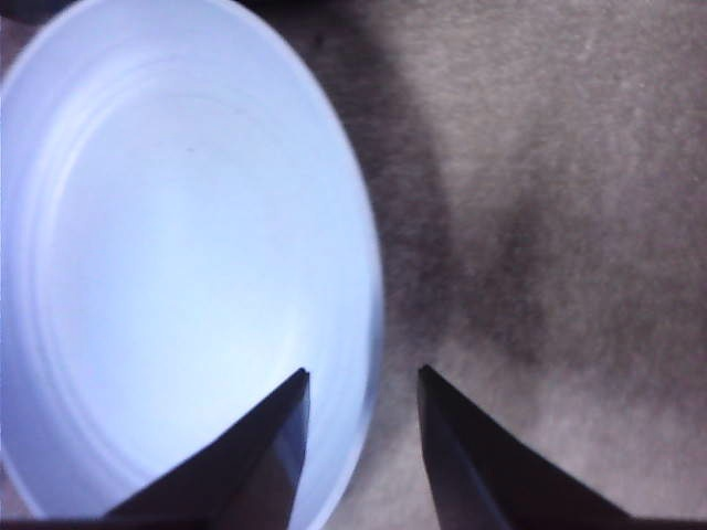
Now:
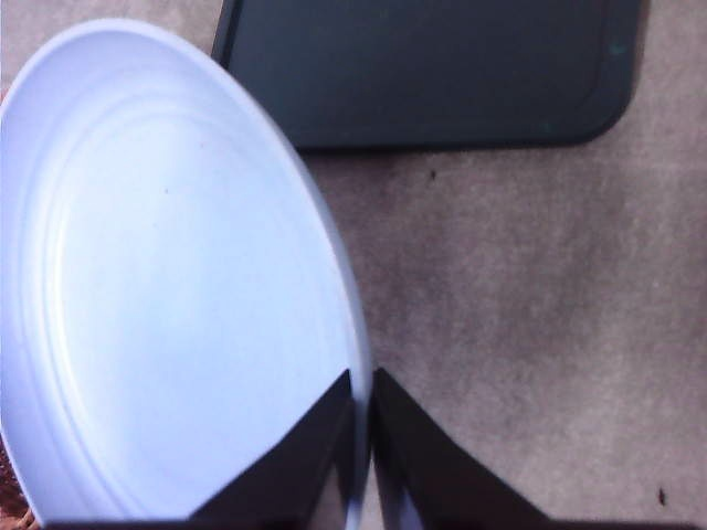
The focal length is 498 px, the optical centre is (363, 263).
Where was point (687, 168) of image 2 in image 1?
out of view
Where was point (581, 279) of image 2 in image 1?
[544, 216]
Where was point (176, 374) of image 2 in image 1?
out of view
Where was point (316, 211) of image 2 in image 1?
moved
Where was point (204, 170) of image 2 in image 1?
out of view
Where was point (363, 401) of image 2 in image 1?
on the gripper
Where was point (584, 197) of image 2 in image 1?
[554, 73]
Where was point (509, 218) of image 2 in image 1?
[434, 114]
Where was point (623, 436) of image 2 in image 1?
[601, 458]
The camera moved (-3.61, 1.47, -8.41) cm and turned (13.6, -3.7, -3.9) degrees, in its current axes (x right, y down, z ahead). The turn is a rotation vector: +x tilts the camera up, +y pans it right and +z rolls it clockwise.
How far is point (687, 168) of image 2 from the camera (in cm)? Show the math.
Match in image 1: out of view, so can't triangulate
Estimated depth ≈ 19.6 cm
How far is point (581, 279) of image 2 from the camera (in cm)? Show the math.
Match in image 1: (544, 216)
Lens distortion: small
Corrected for the turn = (544, 216) rotated by (-13.6, 3.7, 3.9) degrees = (582, 349)
Shift in y = 349 - 279 = 70 px
Pixels from centre = 349 - 263 = 86 px
Depth = (focal length · move down - pixels from centre · move ahead) / shift = (498 · 1.47 - 86 · (-8.41)) / 70 = (732.06 - (-723.26)) / 70 = 1455.32 / 70 = 20.8 cm
